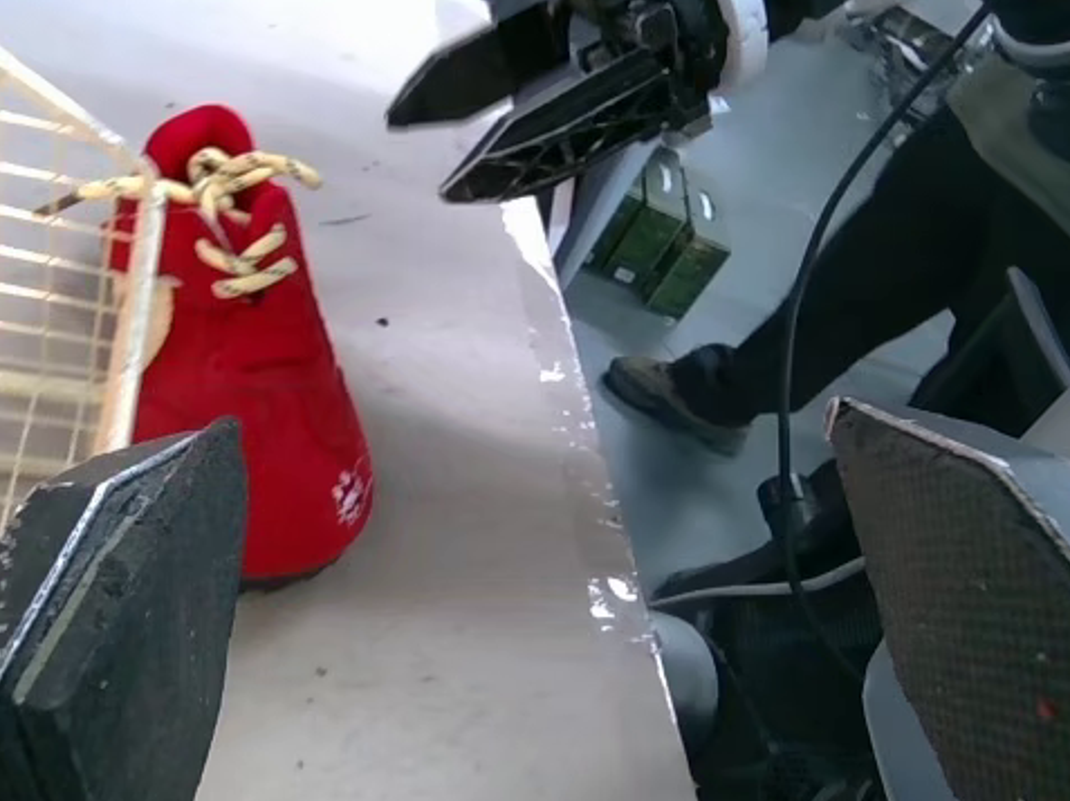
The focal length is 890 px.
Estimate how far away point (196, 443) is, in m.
0.088
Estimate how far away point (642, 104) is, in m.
0.256
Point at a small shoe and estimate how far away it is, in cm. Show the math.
Location: (243, 348)
Opposite edges: (189, 111), (278, 583)
Span in the image = sqrt((278 - 189)^2 + (583 - 111)^2) = 480 px
Real span: about 14.7 cm
Distance = focal length * real span / span in the image = 890 * 14.7 / 480 = 27.3 cm
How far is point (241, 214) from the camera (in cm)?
25.8
